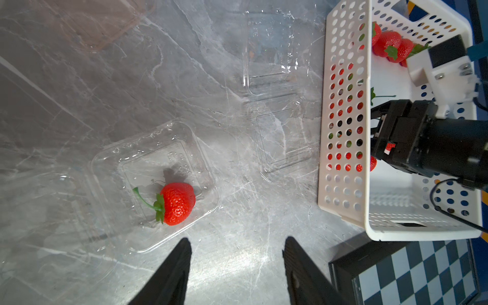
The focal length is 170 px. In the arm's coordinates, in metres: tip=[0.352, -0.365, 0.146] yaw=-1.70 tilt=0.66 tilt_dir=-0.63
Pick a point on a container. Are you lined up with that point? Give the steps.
Container: at (158, 158)
Where the gripper would land if lowered vertically: (204, 203)
Offset right in the picture ≈ -0.054 m
Offset up in the picture ≈ 0.052 m
Picture right, in the arm's axes = (cos(yaw), sin(yaw)) = (cos(-1.70), sin(-1.70)) = (-0.129, -0.992)
Picture up, in the arm's axes = (-sin(yaw), cos(yaw)) = (0.992, -0.129)
Move = offset right · picture right + offset up · picture up = -0.054 · (-0.129, -0.992) + 0.052 · (0.992, -0.129) = (0.059, 0.047) m
Goal = tip + move = (0.352, -0.365) + (0.059, 0.047) = (0.411, -0.318) m
Length of the move = √(0.059² + 0.047²) = 0.075 m
Lined up (within 0.02 m)? 0.075 ≥ 0.02, so no
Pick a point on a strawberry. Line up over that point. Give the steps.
Strawberry: at (390, 38)
Where the gripper would land if lowered vertically: (204, 203)
Offset right in the picture ≈ 0.310 m
Offset up in the picture ≈ 0.253 m
Picture right, in the arm's axes = (cos(yaw), sin(yaw)) = (cos(-1.70), sin(-1.70)) = (-0.129, -0.992)
Picture up, in the arm's axes = (-sin(yaw), cos(yaw)) = (0.992, -0.129)
Move = offset right · picture right + offset up · picture up = 0.310 · (-0.129, -0.992) + 0.253 · (0.992, -0.129) = (0.211, -0.340) m
Goal = tip + move = (0.352, -0.365) + (0.211, -0.340) = (0.563, -0.705) m
Length of the move = √(0.211² + (-0.340)²) = 0.400 m
Lined up before moving (within 0.02 m)? 0.400 ≥ 0.02, so no
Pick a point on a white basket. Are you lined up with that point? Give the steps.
White basket: at (382, 199)
Where the gripper would land if lowered vertically: (204, 203)
Offset right in the picture ≈ 0.326 m
Offset up in the picture ≈ -0.013 m, after correcting for the viewing angle (in raw pixels, the point is above the landing spot)
Picture right, in the arm's axes = (cos(yaw), sin(yaw)) = (cos(-1.70), sin(-1.70)) = (-0.129, -0.992)
Picture up, in the arm's axes = (-sin(yaw), cos(yaw)) = (0.992, -0.129)
Move = offset right · picture right + offset up · picture up = 0.326 · (-0.129, -0.992) + (-0.013) · (0.992, -0.129) = (-0.055, -0.322) m
Goal = tip + move = (0.352, -0.365) + (-0.055, -0.322) = (0.297, -0.687) m
Length of the move = √((-0.055)² + (-0.322)²) = 0.327 m
Lined up (within 0.02 m)? 0.327 ≥ 0.02, so no
